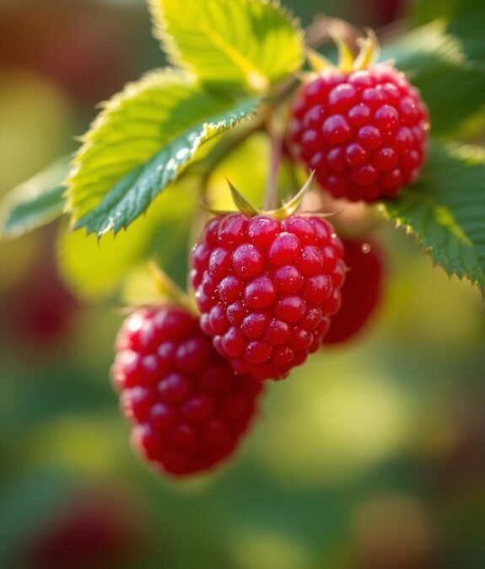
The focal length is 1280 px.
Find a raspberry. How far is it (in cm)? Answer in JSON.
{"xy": [180, 392], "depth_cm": 18.0}
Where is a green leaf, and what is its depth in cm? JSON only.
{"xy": [144, 147], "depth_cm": 17.0}
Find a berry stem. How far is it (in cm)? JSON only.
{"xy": [273, 169], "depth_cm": 17.1}
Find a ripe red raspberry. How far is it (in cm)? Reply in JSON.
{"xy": [266, 289], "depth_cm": 15.3}
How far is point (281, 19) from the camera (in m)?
0.179
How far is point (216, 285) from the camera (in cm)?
15.7
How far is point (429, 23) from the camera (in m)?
0.206
